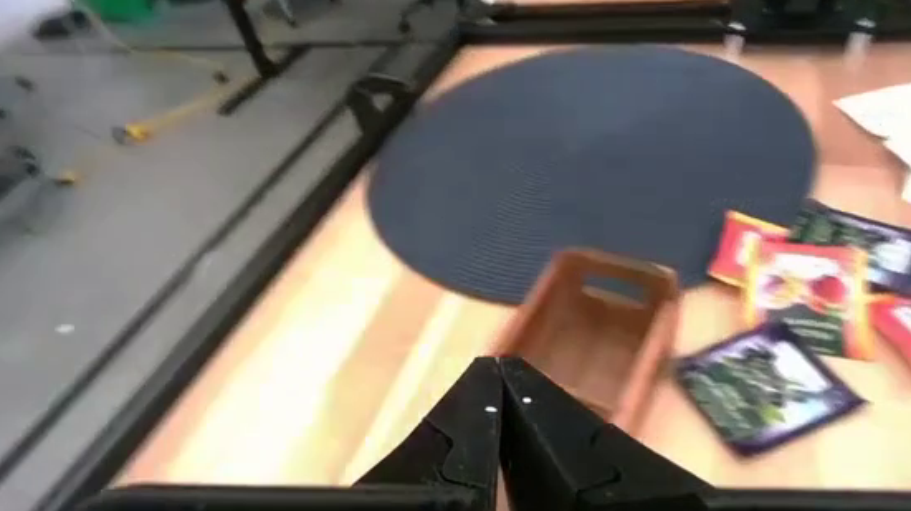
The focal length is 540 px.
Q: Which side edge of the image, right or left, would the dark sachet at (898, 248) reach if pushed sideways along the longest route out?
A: left
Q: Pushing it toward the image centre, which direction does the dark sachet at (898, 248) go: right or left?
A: left
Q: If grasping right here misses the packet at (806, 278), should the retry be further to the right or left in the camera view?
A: right
